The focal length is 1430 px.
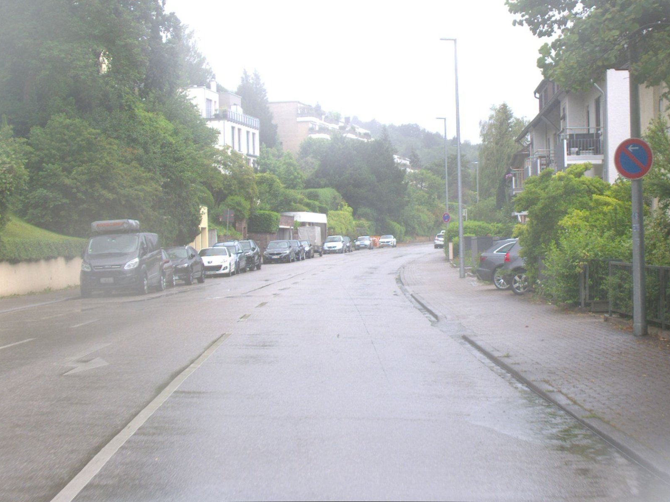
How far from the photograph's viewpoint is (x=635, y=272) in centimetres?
2277

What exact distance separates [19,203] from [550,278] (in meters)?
21.0

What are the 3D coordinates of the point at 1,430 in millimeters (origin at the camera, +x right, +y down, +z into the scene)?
(-2652, 1419, 11415)

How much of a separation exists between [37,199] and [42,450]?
1807 inches

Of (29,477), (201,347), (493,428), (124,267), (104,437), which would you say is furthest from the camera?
(124,267)

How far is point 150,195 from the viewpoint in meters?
56.3

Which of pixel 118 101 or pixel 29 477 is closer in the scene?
pixel 29 477

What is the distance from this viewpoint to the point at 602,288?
1052 inches

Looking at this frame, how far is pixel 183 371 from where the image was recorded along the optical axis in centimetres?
1659

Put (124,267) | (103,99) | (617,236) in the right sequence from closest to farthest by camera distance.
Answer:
(617,236), (124,267), (103,99)

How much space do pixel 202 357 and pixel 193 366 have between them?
5.04 ft

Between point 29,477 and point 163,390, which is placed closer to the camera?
point 29,477

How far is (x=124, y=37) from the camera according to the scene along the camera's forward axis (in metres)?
60.6

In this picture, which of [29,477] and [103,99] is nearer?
[29,477]

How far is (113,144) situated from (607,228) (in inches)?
1123

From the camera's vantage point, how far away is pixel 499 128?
20786 millimetres

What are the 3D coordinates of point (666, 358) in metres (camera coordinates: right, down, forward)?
(3.96, 1.27, 17.11)

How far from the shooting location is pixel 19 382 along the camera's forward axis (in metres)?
15.6

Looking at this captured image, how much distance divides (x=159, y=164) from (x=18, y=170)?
14172 mm

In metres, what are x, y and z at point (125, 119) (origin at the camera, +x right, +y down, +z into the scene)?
(-8.85, -5.54, 60.66)

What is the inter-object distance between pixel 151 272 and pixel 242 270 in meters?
22.4

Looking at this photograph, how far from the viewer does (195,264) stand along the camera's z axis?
53.7 meters

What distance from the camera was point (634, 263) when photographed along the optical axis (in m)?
23.6
